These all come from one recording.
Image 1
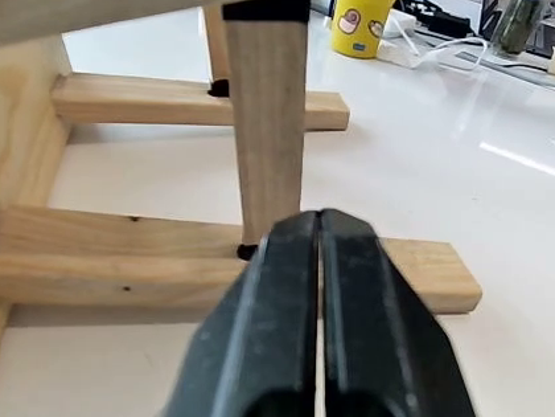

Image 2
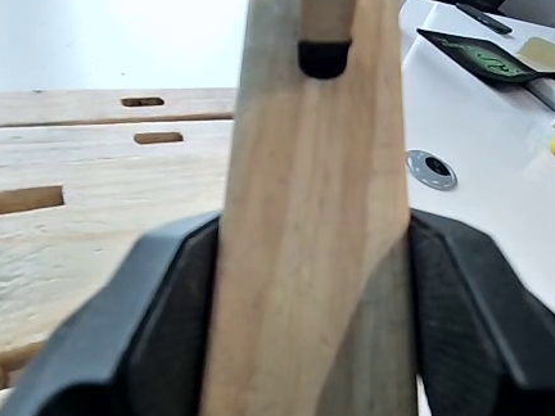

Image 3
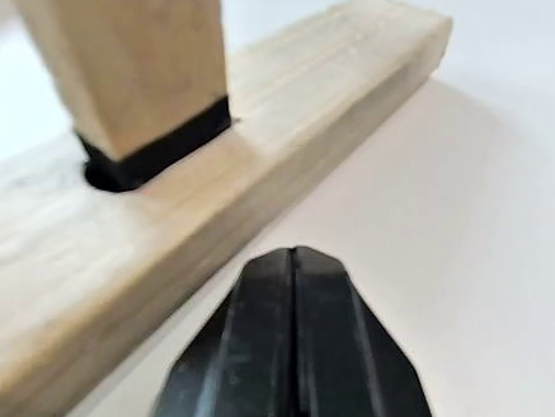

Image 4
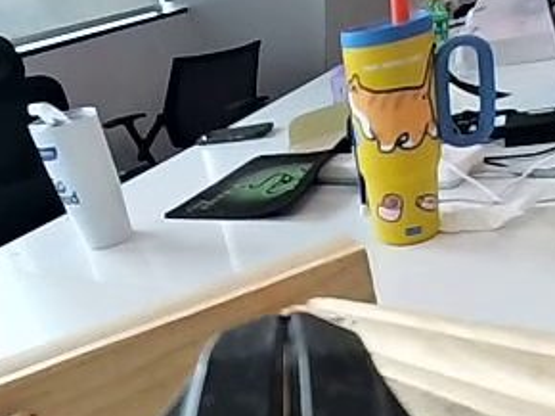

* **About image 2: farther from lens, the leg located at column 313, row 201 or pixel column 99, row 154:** Pixel column 99, row 154
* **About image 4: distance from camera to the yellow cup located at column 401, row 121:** 55.6 centimeters
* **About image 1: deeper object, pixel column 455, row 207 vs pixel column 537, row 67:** Pixel column 537, row 67
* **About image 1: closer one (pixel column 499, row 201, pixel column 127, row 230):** Pixel column 127, row 230
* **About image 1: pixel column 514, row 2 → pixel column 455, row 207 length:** 54.2 centimeters
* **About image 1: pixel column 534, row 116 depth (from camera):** 47.2 centimeters
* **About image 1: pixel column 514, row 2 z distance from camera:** 62.8 centimeters
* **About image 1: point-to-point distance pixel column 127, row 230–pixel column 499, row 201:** 26.7 centimeters
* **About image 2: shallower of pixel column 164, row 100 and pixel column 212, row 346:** Pixel column 212, row 346
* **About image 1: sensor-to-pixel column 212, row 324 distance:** 6.6 centimeters
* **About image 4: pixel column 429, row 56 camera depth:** 54.8 centimeters
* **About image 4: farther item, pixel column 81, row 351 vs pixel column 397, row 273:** Pixel column 397, row 273
